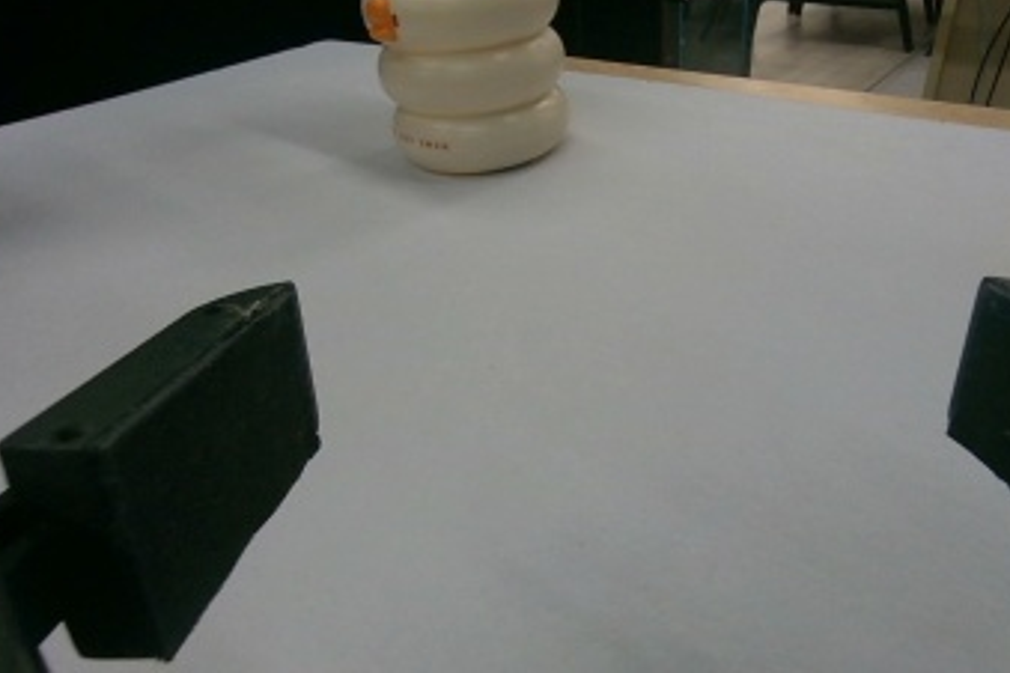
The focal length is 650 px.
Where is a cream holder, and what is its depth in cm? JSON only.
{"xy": [469, 64], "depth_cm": 32.5}
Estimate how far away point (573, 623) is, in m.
0.15
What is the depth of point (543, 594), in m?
0.15
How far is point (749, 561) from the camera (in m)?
0.16
